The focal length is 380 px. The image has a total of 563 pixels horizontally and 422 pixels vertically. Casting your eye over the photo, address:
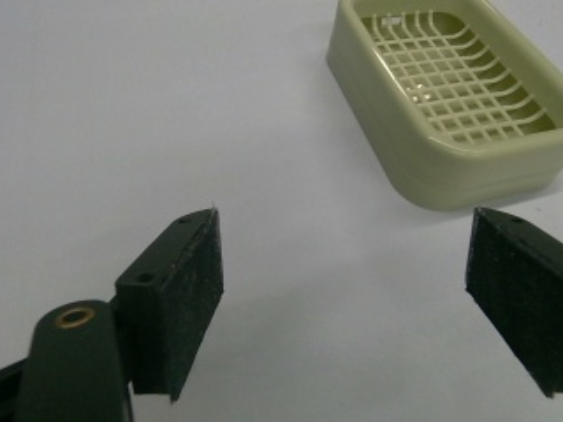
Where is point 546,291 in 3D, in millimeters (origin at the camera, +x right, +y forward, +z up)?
(50, 69, -15)

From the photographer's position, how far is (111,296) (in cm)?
13.4

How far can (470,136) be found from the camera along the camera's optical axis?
0.543 feet

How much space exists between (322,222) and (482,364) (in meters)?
0.076

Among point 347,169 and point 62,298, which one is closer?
point 62,298

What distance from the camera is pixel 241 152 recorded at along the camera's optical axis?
17.4cm

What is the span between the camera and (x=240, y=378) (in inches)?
4.74

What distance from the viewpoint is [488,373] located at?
0.122m

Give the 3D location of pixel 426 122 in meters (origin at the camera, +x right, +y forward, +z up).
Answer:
(0.056, 0.143, 0.034)

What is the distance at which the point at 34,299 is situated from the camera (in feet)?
0.437

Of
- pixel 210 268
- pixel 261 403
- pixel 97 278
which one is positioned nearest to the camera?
pixel 210 268

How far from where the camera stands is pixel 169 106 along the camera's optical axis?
0.618ft

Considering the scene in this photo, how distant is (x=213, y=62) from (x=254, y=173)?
8.1cm

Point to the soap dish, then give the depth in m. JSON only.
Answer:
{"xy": [463, 97], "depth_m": 0.176}

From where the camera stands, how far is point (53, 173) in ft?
0.536

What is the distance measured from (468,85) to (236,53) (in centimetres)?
12.4

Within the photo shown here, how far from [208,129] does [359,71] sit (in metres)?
0.076

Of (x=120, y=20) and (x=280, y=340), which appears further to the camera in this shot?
(x=120, y=20)
